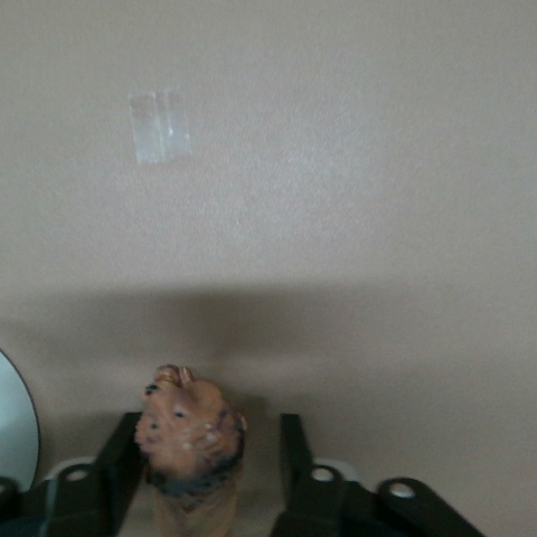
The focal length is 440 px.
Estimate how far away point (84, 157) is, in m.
0.182
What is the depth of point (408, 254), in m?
0.187
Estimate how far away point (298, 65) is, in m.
0.181
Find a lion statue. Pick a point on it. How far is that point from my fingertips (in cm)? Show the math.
Where the fingertips would meet: at (211, 437), depth ≈ 16.4 cm
Lion statue: at (191, 420), depth ≈ 12.3 cm
Ahead = object depth - fingertip depth = 12.3 - 16.4 = -4.1 cm
Right of the fingertips ≈ -0.3 cm
Down from the fingertips ≈ -2.1 cm
Straight-line distance = √(ahead² + right² + down²) = √((-4.1)² + (-0.3)² + (-2.1)²) = 4.6 cm
